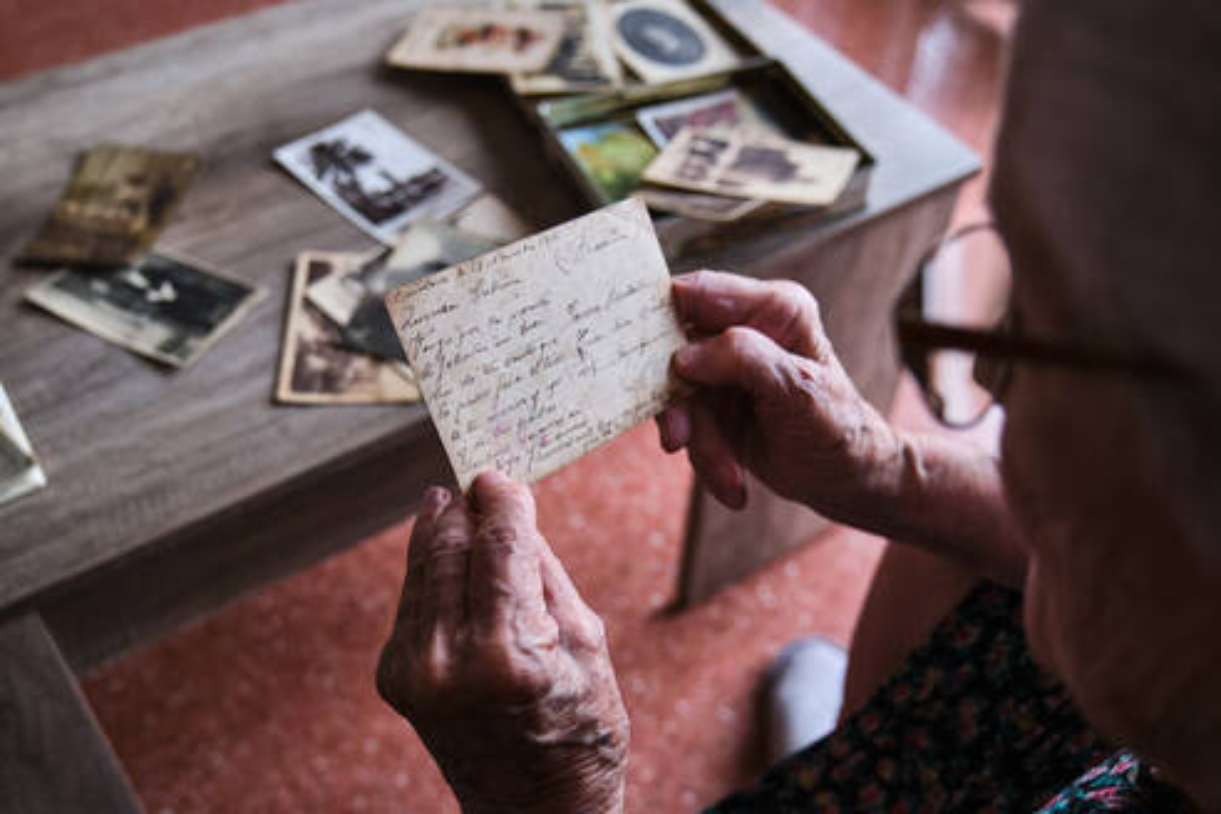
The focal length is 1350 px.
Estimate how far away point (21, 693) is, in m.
0.671
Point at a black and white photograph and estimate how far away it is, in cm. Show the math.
Pixel: (150, 306)
Endpoints: (26, 296), (249, 308)
Size in pixels = sqrt((249 - 26)^2 + (308 - 296)^2) = 223 px
Real size ≈ 13.4 cm
Distance = focal length * real size / size in pixels = 1350 * 13.4 / 223 = 81.1 cm
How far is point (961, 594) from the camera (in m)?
0.723
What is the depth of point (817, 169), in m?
0.868
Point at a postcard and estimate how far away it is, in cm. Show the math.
Pixel: (544, 343)
Endpoints: (433, 415), (666, 269)
Size in pixels = sqrt((666 - 433)^2 + (415 - 269)^2) = 275 px
Real size ≈ 13.1 cm
Distance = focal length * real size / size in pixels = 1350 * 13.1 / 275 = 64.3 cm
